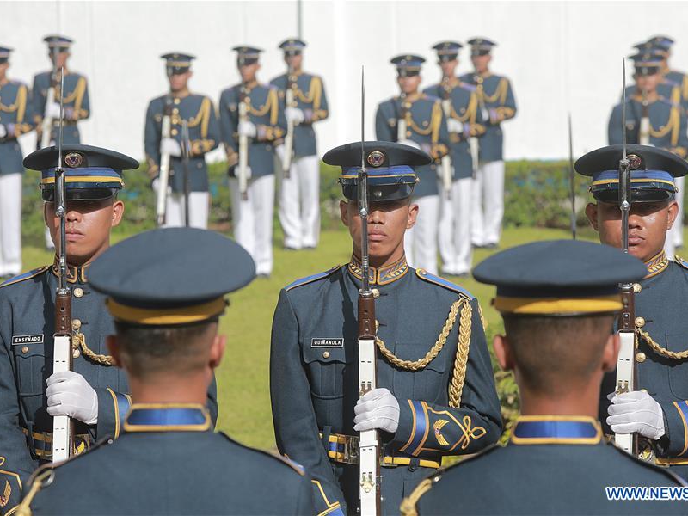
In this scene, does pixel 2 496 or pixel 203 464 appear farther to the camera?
pixel 2 496

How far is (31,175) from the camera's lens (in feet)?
58.5

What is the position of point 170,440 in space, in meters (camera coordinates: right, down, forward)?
(-0.44, 0.46, 3.33)

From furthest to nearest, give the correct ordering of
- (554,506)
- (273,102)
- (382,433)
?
(273,102)
(382,433)
(554,506)

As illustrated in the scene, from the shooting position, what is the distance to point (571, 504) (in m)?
3.26

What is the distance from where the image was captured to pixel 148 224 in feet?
59.0

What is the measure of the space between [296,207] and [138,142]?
17.7ft

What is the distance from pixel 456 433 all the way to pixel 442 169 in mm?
10540

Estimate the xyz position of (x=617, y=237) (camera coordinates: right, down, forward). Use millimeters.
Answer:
(1095, -81, 5292)

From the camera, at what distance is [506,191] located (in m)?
19.7

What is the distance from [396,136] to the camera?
15.1m

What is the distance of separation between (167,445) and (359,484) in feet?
5.32

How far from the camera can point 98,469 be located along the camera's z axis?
11.0ft

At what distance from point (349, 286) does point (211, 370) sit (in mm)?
1883

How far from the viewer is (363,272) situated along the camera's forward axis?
196 inches

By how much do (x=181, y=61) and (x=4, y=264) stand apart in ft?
10.2

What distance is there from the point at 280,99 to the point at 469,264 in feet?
9.84

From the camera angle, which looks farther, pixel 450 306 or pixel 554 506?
pixel 450 306

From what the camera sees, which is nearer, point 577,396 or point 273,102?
point 577,396

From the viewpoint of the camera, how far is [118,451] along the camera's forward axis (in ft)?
11.1

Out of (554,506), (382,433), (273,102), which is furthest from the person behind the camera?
(273,102)

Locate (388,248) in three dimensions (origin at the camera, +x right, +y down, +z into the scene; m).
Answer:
(0.18, -0.04, 5.24)

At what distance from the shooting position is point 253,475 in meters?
3.33
